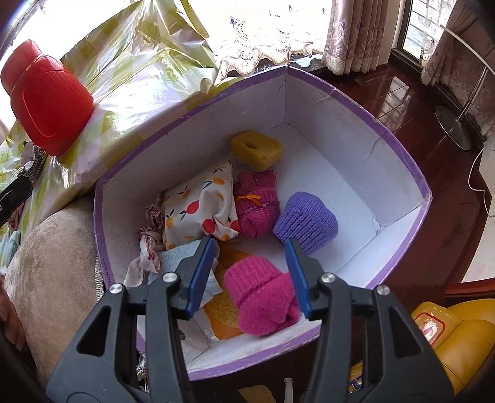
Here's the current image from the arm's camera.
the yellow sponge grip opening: 72 millimeters
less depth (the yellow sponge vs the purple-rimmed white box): the purple-rimmed white box
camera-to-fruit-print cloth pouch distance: 201 millimeters
